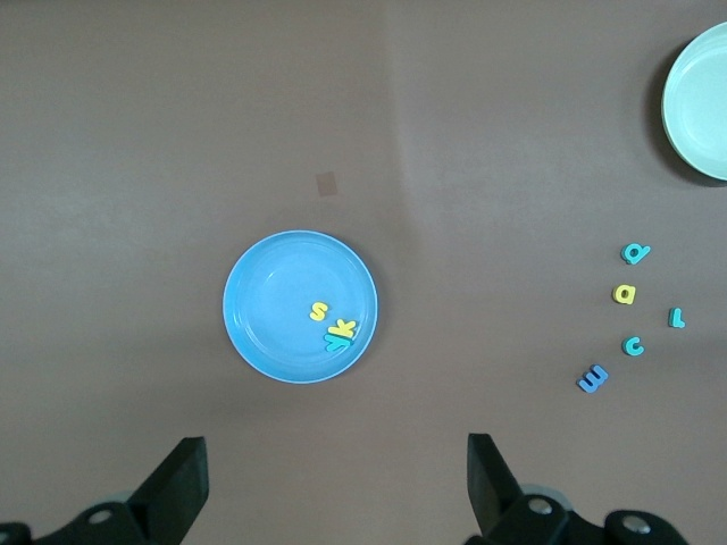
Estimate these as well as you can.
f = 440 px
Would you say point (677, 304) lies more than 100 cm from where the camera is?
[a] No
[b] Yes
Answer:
[a]
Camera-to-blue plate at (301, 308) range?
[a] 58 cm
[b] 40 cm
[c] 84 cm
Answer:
[a]
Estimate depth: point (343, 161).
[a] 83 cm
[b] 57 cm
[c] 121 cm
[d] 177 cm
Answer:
[b]
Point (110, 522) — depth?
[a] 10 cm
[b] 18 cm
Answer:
[a]
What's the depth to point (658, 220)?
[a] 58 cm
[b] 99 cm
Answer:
[a]
